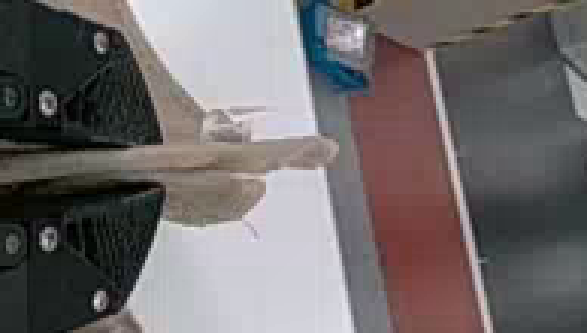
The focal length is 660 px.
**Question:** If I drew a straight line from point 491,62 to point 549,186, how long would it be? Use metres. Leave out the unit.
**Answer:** 1.10

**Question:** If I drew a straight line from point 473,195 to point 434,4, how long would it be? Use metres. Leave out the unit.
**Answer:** 1.21

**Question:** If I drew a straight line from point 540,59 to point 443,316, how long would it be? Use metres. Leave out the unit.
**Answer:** 3.60

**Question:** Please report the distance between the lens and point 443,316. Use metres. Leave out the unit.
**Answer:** 2.66

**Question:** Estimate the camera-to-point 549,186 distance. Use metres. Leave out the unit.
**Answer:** 4.64

